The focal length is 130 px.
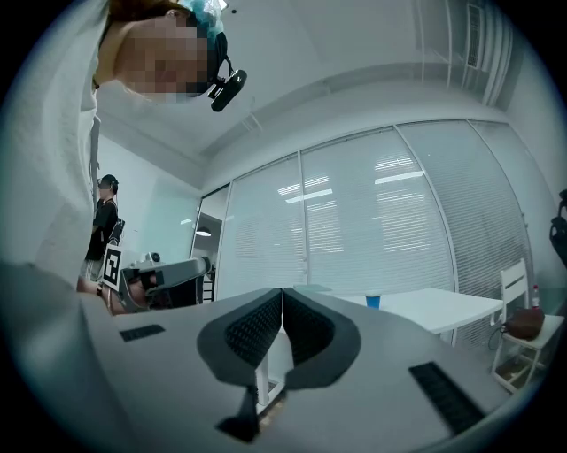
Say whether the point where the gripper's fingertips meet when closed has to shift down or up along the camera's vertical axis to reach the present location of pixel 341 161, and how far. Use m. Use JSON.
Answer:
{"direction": "up", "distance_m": 0.656}

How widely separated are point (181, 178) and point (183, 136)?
0.91 meters

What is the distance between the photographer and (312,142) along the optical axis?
4.686ft

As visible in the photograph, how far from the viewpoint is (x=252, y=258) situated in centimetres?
132.0

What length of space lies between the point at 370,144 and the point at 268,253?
58.58 inches

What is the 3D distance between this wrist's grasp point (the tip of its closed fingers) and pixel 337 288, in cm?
96.5

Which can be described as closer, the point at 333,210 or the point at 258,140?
the point at 333,210

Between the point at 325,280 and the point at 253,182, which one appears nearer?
the point at 325,280

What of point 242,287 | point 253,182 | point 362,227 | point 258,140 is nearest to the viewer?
point 362,227

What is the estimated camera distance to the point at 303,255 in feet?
3.54

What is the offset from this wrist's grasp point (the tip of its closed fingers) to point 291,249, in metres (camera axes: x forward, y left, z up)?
(1.044, -0.074, -0.190)

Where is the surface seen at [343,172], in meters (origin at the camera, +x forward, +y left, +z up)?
(1.145, -0.553, 0.472)

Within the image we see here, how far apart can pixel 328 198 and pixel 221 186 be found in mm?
1766

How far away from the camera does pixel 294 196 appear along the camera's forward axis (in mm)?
1322

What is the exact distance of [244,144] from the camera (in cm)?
219.2

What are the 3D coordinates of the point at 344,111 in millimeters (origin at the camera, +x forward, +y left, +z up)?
(1352, -781, 1444)

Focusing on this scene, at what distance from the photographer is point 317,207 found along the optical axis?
1.16 meters

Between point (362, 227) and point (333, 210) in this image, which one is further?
point (333, 210)

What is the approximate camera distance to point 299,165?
140.5 cm

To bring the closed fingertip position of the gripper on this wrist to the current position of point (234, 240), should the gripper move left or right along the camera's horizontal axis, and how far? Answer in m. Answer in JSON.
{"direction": "left", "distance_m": 0.591}

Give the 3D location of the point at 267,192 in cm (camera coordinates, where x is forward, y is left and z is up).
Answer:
(152.8, 20.1, 35.1)

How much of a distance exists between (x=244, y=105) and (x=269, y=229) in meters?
2.09

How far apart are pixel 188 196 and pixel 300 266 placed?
241.2 cm

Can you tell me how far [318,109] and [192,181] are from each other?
2709mm

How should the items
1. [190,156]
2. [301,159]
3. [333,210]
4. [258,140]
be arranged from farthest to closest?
[190,156], [258,140], [301,159], [333,210]

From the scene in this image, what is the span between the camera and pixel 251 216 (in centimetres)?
152.1

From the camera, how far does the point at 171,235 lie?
1833 mm
